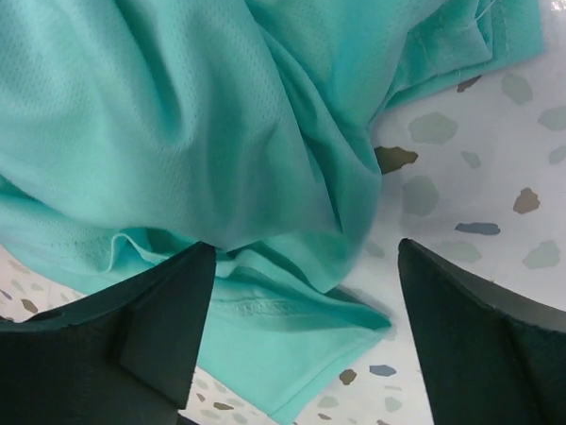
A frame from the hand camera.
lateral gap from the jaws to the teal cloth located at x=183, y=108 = 33 mm left
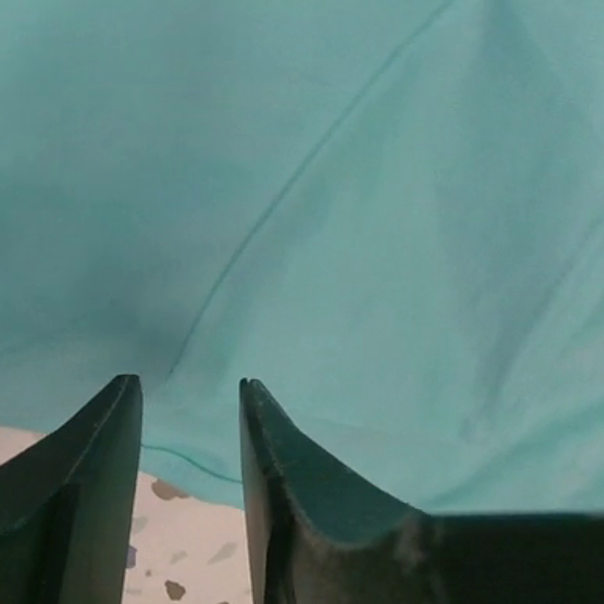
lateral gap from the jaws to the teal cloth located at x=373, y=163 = 54 mm right
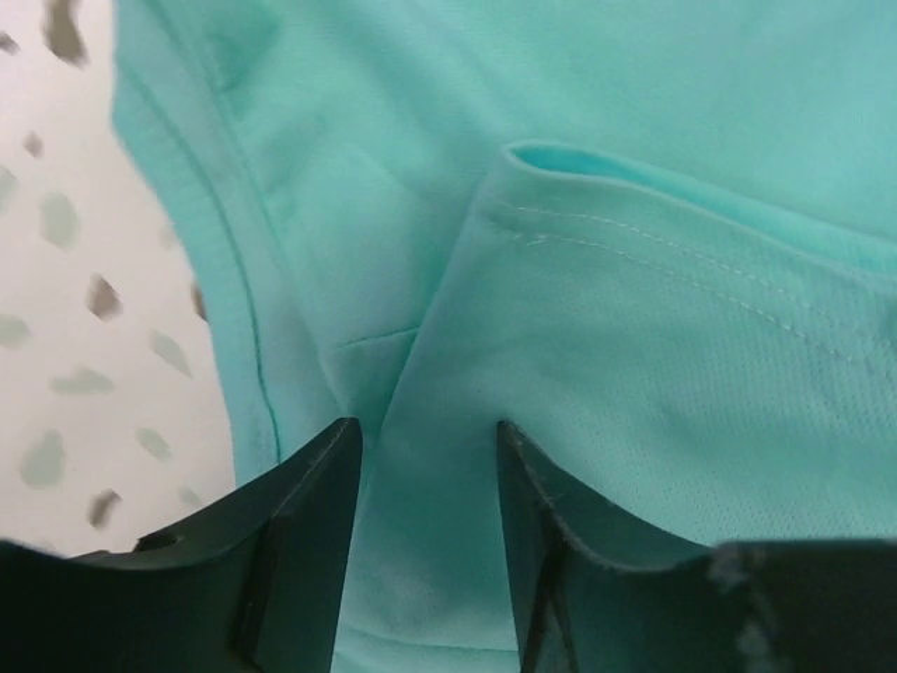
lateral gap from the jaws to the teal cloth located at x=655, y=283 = 59 mm right
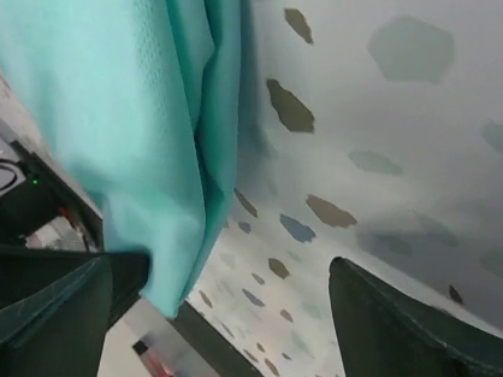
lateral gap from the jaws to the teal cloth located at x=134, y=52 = 23 mm left
